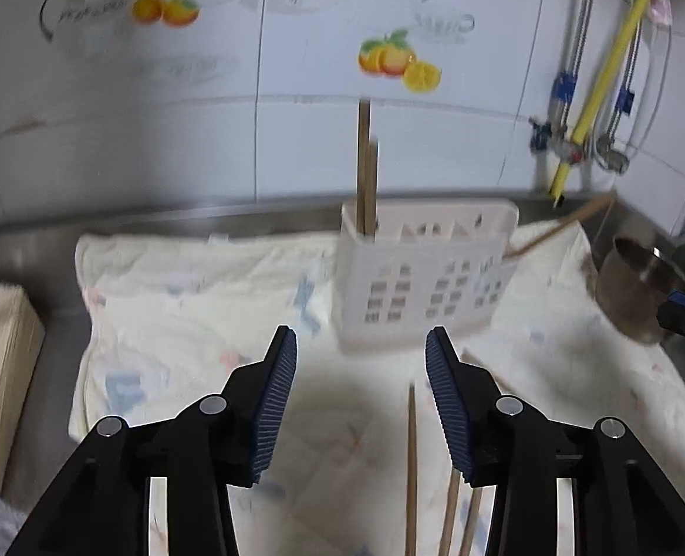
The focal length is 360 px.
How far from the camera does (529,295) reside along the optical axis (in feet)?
1.546

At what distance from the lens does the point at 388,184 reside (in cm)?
42.2

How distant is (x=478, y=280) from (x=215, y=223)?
27.4 cm

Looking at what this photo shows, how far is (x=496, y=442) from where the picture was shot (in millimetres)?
71

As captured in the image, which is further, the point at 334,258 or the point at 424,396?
the point at 334,258

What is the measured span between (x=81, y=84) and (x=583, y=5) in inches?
22.57

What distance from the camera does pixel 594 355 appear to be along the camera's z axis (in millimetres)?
380

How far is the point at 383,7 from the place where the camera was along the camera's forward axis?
283 millimetres

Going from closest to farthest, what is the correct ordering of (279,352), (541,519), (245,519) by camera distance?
(541,519)
(279,352)
(245,519)

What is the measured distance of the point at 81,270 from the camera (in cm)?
31.6

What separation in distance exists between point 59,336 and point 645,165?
95.1 cm

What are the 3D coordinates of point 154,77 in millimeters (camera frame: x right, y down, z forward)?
(-181, -184, 269)

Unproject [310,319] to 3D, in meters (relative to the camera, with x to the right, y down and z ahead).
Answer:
(-0.035, 0.047, 0.400)

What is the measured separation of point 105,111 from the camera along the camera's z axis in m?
0.272

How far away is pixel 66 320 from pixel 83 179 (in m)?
0.178

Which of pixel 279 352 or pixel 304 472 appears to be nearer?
pixel 279 352

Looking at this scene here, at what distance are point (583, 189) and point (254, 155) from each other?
0.555 metres

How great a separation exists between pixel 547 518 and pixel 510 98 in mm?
469

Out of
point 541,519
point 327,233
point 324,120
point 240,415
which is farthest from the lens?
point 327,233

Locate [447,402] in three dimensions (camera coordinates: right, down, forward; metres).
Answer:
(0.029, 0.035, 0.093)

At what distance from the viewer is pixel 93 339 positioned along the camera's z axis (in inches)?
12.57

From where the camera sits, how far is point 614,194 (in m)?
0.554

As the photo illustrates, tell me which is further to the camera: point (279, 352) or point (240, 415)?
point (279, 352)
